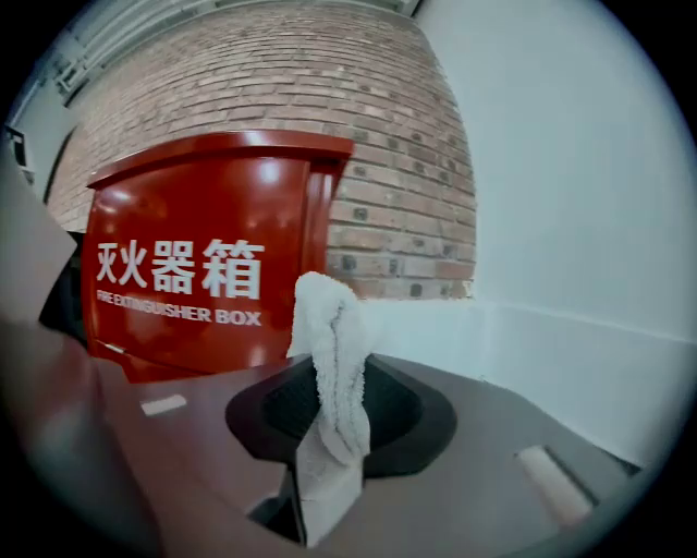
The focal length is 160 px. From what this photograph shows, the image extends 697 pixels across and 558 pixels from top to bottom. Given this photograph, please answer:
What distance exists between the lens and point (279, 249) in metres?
0.120

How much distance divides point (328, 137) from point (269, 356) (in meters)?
0.188

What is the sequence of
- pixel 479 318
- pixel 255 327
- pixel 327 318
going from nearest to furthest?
pixel 327 318 < pixel 255 327 < pixel 479 318

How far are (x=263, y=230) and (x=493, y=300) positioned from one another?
2.011 feet

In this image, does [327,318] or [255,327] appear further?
[255,327]

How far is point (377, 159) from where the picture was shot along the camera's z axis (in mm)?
401

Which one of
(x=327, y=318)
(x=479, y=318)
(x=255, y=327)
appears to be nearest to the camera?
(x=327, y=318)

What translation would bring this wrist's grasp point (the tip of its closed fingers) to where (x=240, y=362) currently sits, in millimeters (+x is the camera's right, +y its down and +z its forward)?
(-85, 23, 12)

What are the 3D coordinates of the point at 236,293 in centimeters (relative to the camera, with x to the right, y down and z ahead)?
(-8.5, 1.5, 11.4)

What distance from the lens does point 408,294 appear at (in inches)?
17.47

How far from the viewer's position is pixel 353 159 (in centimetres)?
38.9

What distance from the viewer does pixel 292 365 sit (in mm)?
81

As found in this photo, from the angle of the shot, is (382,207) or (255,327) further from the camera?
(382,207)

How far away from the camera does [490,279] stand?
43.2cm

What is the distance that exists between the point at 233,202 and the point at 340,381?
0.487 ft

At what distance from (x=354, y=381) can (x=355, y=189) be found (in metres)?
0.417

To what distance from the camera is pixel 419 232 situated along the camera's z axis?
1.438 ft

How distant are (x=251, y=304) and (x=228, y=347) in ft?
0.149

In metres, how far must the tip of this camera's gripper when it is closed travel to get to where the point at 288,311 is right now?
0.049

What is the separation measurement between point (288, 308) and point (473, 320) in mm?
528

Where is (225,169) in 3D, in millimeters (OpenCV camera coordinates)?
(-99, -86, 104)

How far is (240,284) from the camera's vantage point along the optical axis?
0.374 feet

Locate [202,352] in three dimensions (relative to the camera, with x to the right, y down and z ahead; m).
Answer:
(-0.128, 0.069, 0.109)

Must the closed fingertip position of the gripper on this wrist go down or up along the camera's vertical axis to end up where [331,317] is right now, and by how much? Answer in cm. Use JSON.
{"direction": "up", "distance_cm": 2.9}

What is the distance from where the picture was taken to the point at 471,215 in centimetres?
47.8

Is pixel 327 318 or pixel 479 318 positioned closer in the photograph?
pixel 327 318

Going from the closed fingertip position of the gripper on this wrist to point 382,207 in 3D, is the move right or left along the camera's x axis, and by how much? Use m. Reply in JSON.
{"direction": "right", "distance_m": 0.102}
